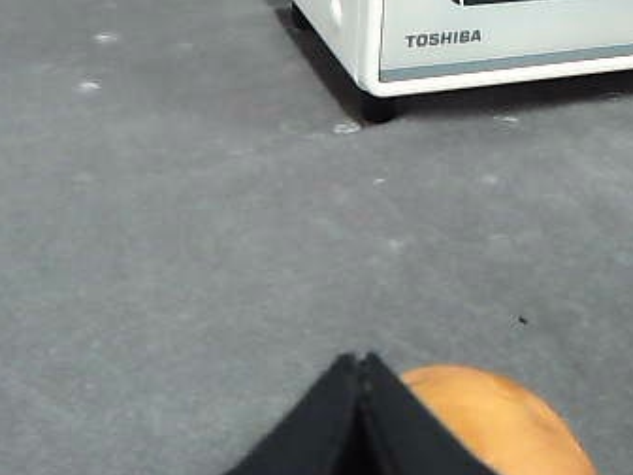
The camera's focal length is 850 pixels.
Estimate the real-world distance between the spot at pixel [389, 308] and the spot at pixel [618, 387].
9.1 cm
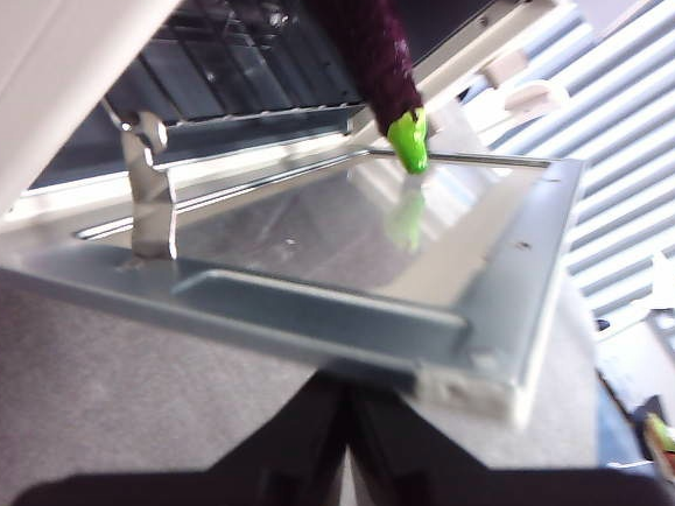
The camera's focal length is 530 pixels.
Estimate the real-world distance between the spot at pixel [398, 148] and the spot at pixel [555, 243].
15.2 cm
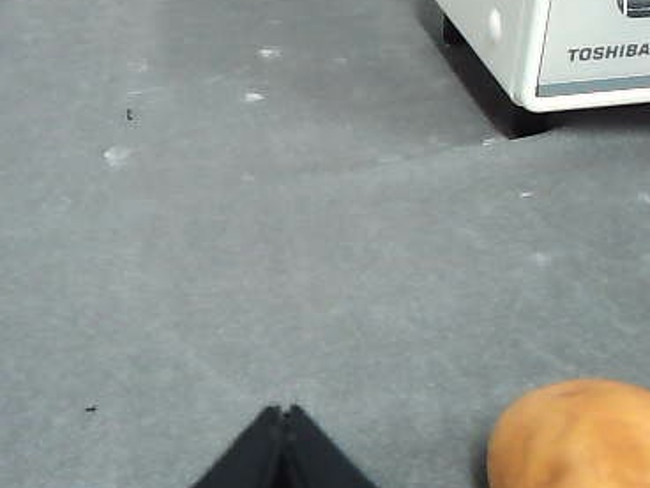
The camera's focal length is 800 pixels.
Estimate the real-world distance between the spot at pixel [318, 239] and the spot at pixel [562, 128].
17.3 cm
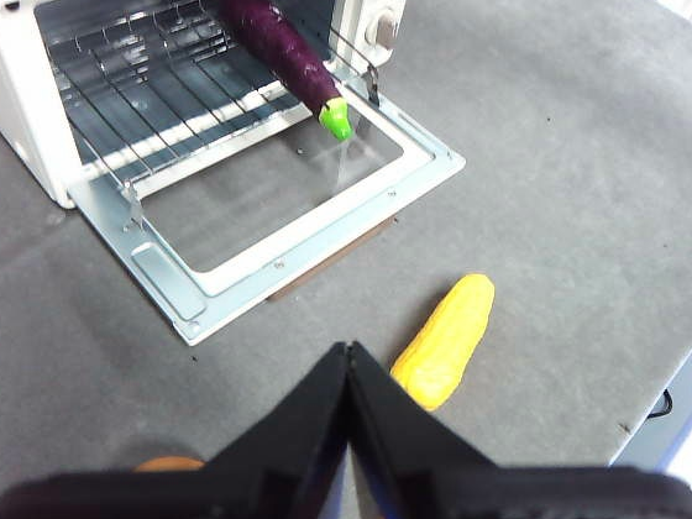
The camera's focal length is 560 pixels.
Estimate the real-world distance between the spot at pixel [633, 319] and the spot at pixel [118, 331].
42.8 cm
